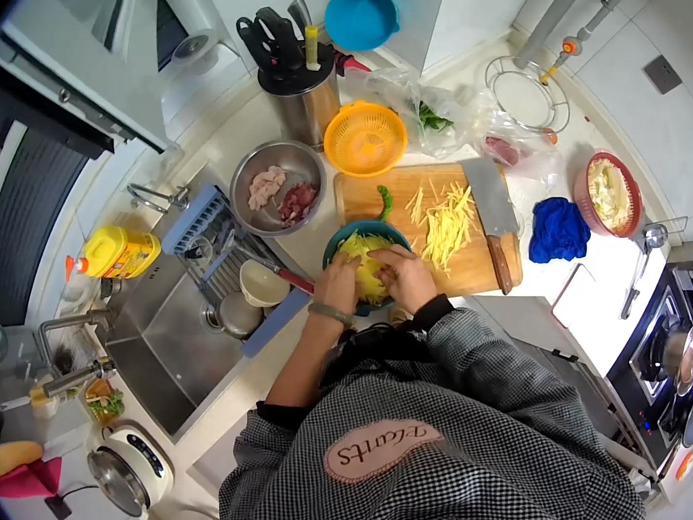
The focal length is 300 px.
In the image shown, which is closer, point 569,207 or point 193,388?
point 569,207

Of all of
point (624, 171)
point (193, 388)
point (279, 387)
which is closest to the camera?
point (279, 387)

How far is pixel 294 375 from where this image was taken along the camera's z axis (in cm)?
37.9

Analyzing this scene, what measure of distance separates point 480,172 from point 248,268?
23.49 inches

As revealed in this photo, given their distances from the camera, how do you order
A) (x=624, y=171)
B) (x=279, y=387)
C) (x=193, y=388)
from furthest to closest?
(x=193, y=388) → (x=624, y=171) → (x=279, y=387)

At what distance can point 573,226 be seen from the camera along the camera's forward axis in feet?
1.934

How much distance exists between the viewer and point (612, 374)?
1.842 feet

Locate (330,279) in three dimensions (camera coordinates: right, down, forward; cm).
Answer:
(-2.4, 2.9, 43.4)

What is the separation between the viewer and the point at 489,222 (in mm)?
587

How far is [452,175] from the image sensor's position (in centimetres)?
60.4

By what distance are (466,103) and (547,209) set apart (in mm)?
325

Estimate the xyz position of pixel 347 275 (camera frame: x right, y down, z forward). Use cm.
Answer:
(0.2, 2.3, 44.1)

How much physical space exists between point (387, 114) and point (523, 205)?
0.384 meters

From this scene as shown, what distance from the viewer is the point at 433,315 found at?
0.437 metres

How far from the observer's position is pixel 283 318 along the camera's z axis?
0.631 m

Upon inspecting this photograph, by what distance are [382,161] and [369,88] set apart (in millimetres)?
178

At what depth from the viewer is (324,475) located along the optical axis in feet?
0.770

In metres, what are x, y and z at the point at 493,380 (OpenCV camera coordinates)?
(0.197, 0.167, 0.345)

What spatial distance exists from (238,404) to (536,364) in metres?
0.632

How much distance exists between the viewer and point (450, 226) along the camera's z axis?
595 mm

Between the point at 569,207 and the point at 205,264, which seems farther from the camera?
the point at 205,264

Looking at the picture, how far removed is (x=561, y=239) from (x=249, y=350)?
0.798 meters
